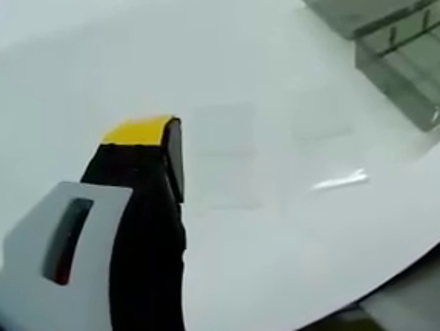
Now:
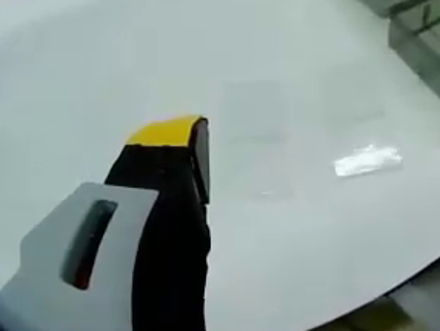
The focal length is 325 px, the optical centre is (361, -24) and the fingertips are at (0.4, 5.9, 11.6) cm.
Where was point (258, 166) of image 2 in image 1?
[231, 181]
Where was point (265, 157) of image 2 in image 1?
[237, 172]
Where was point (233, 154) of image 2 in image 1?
[208, 169]
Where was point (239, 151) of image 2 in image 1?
[213, 167]
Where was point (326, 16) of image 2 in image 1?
[297, 40]
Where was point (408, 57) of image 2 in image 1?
[374, 78]
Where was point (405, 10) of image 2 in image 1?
[370, 32]
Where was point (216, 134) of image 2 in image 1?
[188, 135]
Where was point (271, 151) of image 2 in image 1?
[243, 166]
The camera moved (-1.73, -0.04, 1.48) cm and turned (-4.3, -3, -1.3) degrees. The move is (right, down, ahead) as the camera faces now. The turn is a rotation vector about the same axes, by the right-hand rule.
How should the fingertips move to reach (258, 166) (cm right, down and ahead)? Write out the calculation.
In image 1: (231, 181)
Lens distortion: too large to triangulate
Depth ≈ 21.2 cm
Right of the camera ≈ -8.0 cm
Down from the camera ≈ 14.7 cm
Offset = (right, down, depth) - fingertips = (-8.0, 14.7, 21.2) - (0.4, 5.9, 11.6) = (-8.4, 8.8, 9.6) cm
Between the fingers? no
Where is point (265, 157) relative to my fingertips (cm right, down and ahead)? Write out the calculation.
In image 1: (237, 172)
Lens distortion: too large to triangulate
Depth ≈ 22.0 cm
Right of the camera ≈ -7.6 cm
Down from the camera ≈ 14.3 cm
Offset = (right, down, depth) - fingertips = (-7.6, 14.3, 22.0) - (0.4, 5.9, 11.6) = (-8.0, 8.4, 10.4) cm
Between the fingers? no
